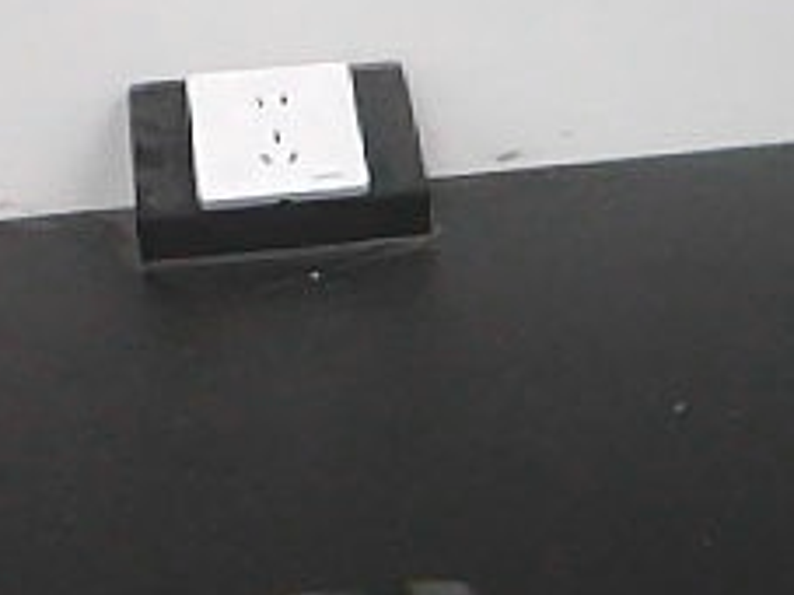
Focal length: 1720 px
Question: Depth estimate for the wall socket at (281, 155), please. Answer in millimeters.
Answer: 846

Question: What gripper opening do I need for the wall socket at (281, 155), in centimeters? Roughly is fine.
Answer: 8

